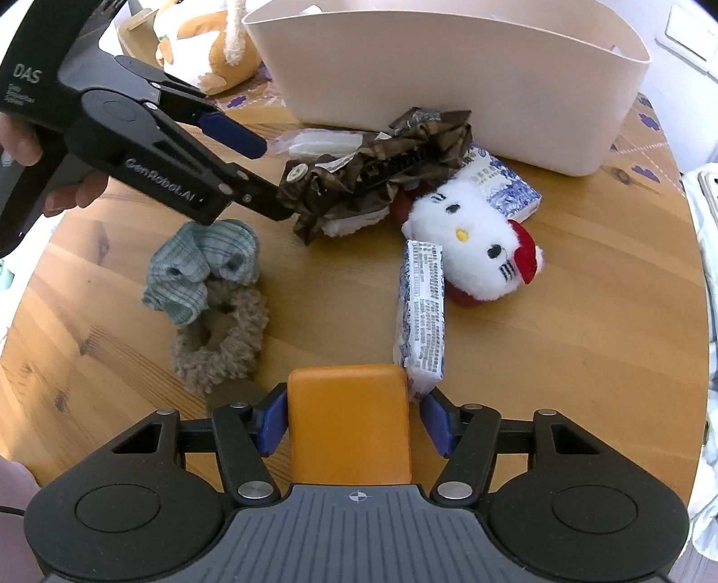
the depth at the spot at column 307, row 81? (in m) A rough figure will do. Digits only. 0.22
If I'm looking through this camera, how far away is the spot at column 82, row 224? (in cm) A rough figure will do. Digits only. 32
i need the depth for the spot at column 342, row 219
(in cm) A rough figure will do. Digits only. 19
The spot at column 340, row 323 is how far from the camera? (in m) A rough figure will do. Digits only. 0.20
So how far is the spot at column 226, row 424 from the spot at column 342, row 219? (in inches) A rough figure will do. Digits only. 5
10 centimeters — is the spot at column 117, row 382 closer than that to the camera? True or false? False
